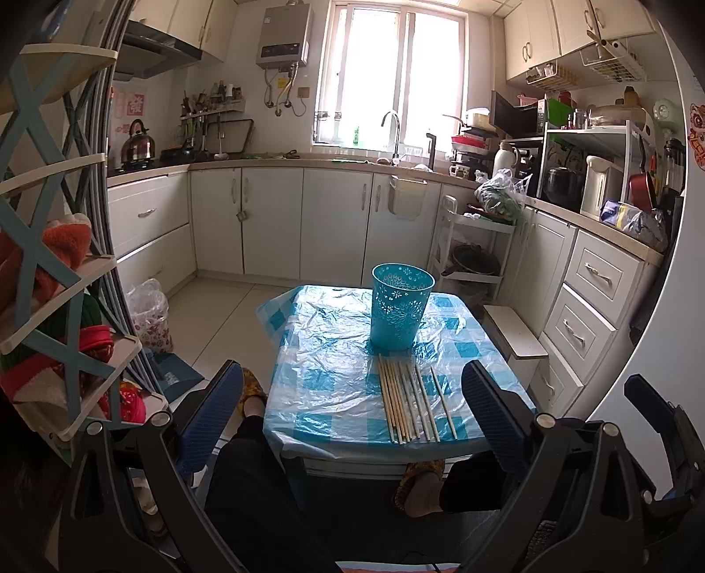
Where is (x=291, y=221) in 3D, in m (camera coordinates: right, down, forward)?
(-0.333, -0.365, 1.472)

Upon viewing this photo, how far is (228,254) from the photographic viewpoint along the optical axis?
5.196 ft

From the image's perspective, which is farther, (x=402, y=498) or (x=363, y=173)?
(x=363, y=173)

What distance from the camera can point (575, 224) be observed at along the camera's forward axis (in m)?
0.727

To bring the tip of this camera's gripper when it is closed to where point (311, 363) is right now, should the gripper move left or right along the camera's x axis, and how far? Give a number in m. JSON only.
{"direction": "left", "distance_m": 0.076}

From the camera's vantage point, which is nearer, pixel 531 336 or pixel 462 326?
pixel 462 326

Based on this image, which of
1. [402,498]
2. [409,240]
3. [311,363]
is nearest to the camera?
[311,363]

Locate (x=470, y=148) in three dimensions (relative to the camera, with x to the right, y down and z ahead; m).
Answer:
(0.743, -0.852, 1.408)

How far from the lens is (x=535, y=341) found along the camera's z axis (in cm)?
90.6

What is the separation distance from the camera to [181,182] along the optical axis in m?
1.302

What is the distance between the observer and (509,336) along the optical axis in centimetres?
93.2

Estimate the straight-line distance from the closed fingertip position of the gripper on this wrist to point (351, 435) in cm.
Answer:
30.3

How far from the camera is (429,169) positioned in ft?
5.331

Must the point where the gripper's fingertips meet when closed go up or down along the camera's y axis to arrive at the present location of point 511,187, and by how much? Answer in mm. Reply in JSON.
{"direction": "up", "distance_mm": 509}

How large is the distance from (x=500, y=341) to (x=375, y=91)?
5.984ft

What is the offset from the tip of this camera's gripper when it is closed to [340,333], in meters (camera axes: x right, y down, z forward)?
(-0.022, 0.071, 0.485)

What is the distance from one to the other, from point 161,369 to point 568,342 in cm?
159.4

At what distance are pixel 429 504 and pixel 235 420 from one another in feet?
2.194

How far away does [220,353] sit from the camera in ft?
3.568

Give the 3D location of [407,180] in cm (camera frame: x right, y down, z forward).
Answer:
(27.3, -50.5, 121.2)

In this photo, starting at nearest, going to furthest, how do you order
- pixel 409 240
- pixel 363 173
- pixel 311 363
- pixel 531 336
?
pixel 311 363 < pixel 531 336 < pixel 363 173 < pixel 409 240

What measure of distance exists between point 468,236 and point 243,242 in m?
1.311

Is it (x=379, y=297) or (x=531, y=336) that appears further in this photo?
(x=531, y=336)

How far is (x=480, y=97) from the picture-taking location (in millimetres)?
1493

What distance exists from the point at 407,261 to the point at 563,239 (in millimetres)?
888

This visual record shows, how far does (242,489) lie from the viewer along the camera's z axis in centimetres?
26.8

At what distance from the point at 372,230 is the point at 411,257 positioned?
0.272m
